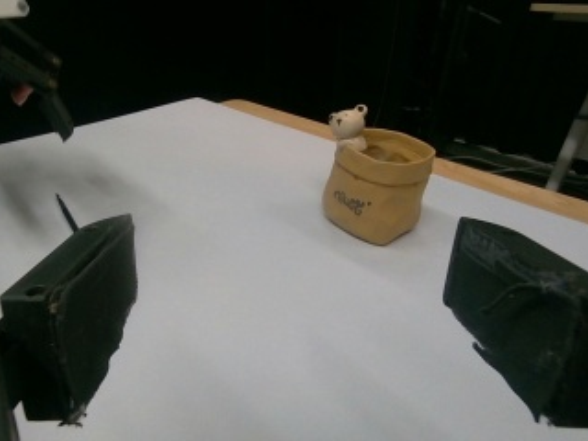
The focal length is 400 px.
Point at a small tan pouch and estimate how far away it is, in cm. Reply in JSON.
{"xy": [379, 175], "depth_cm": 30.7}
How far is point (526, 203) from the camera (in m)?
0.438
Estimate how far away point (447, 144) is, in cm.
215.2
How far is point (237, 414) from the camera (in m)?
0.215
